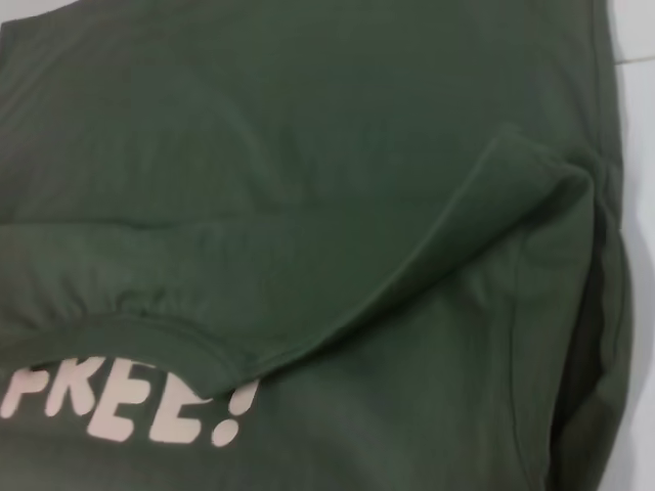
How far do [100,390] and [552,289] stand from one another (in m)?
0.238

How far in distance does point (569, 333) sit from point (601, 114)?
0.110 metres

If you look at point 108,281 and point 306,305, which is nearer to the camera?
point 306,305

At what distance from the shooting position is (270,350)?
30.4cm

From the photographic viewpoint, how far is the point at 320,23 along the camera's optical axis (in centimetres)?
41.2

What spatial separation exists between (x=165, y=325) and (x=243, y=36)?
21.9 centimetres

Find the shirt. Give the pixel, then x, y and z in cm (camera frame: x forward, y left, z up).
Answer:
(306, 184), at (34.8, 1.5, 3.5)

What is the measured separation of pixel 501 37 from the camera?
1.114 ft

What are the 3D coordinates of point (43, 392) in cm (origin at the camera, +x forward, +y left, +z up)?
(35.5, 16.5, -8.2)

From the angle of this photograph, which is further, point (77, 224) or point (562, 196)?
point (77, 224)

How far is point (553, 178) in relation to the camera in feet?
0.813

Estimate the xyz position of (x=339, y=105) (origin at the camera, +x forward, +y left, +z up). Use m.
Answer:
(0.368, -0.003, 0.084)

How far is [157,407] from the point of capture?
1.040 ft

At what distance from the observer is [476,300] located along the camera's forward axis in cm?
26.9

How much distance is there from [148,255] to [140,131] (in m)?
0.111

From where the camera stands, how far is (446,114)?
330 mm

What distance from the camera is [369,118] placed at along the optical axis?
35.2 cm

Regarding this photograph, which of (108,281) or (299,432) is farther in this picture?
(108,281)
